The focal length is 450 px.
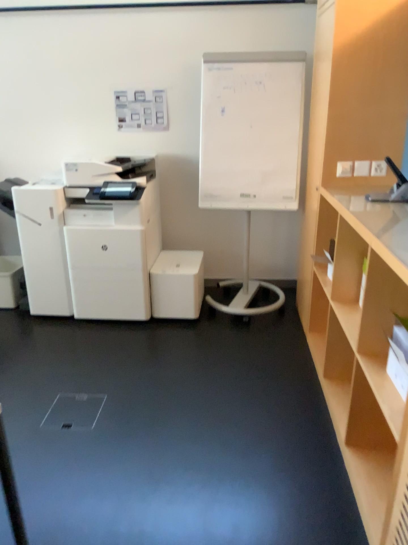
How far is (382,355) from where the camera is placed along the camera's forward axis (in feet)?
5.90

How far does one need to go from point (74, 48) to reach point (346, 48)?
2073 millimetres

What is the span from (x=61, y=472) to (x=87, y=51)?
2927mm

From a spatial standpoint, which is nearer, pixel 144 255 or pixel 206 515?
pixel 206 515

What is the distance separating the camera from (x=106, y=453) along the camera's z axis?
7.04 feet

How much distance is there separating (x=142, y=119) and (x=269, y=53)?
108 cm

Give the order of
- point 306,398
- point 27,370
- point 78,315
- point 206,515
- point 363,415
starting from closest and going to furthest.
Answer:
point 206,515 < point 363,415 < point 306,398 < point 27,370 < point 78,315

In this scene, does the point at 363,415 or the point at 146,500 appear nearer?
the point at 146,500

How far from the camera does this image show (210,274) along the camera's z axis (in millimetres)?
3998

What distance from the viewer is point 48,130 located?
3.65 meters

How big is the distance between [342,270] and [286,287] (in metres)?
1.71

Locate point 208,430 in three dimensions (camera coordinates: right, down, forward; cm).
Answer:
(3, 83, 230)

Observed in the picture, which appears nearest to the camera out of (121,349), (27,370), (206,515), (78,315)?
(206,515)

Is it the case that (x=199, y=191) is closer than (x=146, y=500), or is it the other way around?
(x=146, y=500)

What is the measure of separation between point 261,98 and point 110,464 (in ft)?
8.16

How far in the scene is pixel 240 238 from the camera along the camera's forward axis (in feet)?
12.6

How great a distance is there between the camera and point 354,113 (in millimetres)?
2520

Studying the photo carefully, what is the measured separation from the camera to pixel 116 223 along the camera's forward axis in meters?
3.07

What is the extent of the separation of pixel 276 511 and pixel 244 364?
112 centimetres

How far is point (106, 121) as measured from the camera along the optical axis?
11.8ft

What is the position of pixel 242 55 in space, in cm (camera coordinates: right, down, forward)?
(28, -153, 327)

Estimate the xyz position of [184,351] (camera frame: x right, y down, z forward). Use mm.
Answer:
(-123, 572, 3041)

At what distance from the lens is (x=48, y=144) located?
3.68 metres
